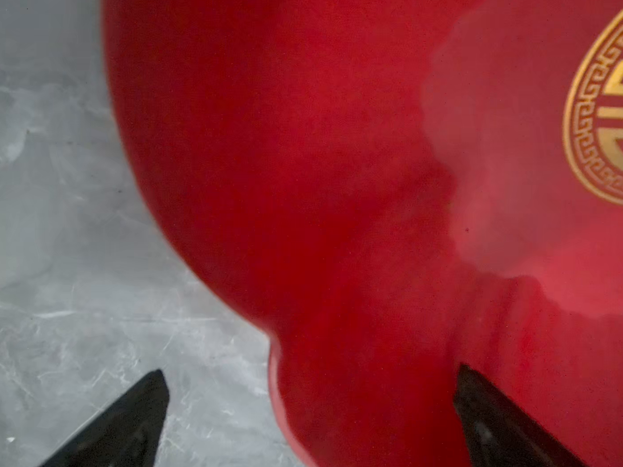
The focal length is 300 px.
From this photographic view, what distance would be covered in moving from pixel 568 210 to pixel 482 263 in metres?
0.030

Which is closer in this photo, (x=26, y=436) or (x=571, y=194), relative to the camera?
(x=571, y=194)

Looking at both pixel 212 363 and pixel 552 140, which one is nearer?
pixel 552 140

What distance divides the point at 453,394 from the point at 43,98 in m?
0.168

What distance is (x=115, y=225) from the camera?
118 millimetres

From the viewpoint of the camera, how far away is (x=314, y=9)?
81mm

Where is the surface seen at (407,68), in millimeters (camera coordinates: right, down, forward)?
(28, -45, 85)

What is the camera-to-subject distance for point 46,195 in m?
0.116

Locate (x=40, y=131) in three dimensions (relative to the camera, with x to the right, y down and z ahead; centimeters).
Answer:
(-9.7, -3.5, 10.5)

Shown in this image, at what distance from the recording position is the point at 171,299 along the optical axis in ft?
0.431

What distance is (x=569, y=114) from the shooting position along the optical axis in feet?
0.279

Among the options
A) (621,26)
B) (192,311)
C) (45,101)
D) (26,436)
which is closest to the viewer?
(621,26)

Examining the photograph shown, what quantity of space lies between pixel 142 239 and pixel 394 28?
0.374 ft

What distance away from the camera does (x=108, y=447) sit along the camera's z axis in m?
0.070

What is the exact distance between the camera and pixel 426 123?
0.297 feet

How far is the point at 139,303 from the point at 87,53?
93mm

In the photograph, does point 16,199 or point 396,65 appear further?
point 16,199

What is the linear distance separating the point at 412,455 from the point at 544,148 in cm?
9.5

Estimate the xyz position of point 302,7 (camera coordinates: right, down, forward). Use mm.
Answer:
(-2, -60, 81)

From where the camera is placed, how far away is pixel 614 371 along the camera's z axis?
0.364 feet

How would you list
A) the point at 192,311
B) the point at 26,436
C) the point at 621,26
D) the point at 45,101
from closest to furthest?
the point at 621,26, the point at 45,101, the point at 192,311, the point at 26,436

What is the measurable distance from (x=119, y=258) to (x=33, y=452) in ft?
0.565

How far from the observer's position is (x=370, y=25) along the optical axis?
8.1 centimetres
